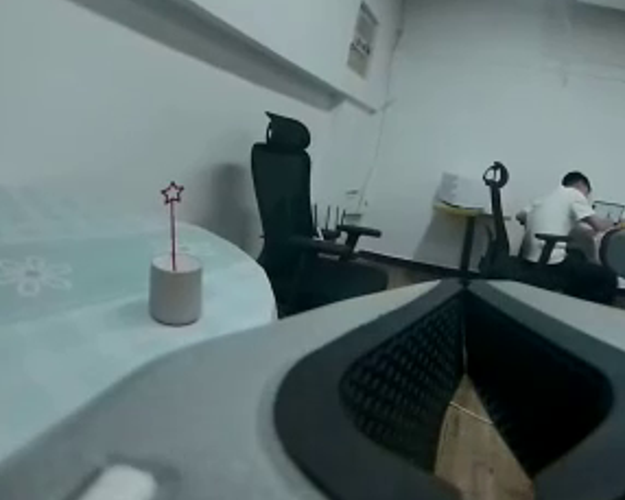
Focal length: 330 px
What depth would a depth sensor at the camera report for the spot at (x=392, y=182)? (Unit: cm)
309 cm

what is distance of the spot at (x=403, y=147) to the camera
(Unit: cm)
296 cm

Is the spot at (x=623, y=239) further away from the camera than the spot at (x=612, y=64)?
no

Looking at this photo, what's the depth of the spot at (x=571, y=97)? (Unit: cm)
206 cm

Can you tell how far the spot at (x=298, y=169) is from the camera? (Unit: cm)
178 cm

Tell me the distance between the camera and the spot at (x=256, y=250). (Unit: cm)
229 cm

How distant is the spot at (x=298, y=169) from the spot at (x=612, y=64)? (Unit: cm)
293 cm

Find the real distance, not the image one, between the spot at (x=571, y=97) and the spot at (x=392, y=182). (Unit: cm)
192 cm

